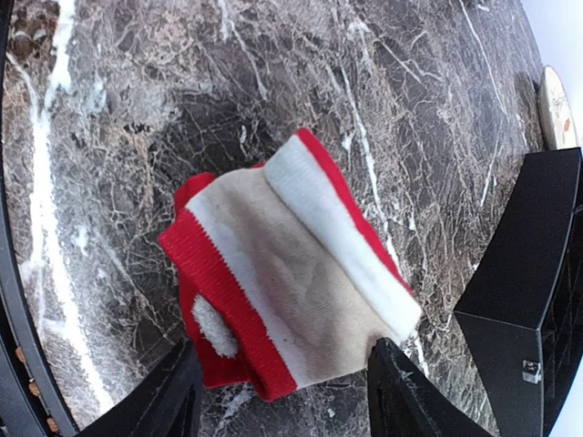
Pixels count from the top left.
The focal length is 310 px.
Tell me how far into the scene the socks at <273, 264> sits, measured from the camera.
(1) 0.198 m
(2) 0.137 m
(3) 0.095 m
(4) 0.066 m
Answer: 3
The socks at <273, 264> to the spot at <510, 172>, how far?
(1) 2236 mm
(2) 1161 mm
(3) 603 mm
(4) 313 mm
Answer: 4
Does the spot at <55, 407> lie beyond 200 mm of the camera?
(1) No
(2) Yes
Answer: 1
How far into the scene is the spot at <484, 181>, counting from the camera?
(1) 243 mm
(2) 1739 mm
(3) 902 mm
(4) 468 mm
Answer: 1
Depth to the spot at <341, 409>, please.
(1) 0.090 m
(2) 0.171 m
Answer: 2
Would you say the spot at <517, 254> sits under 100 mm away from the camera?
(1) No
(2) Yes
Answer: 1
